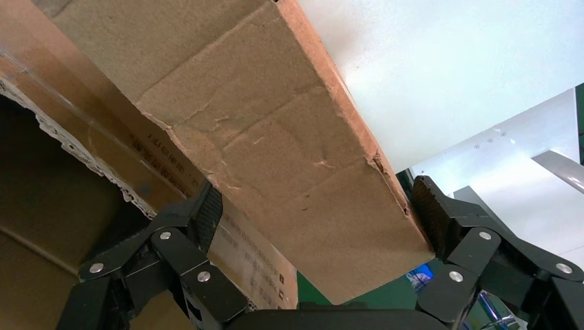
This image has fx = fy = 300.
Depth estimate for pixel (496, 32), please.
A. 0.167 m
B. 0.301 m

B. 0.301 m

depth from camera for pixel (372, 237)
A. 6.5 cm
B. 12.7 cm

B. 12.7 cm

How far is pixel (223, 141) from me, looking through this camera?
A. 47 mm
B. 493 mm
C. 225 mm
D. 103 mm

D. 103 mm

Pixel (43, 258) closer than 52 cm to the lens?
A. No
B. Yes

B. Yes

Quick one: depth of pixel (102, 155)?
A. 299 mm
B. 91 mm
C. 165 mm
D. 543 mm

C. 165 mm

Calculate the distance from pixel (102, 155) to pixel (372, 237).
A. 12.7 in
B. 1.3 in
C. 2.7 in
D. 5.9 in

D. 5.9 in

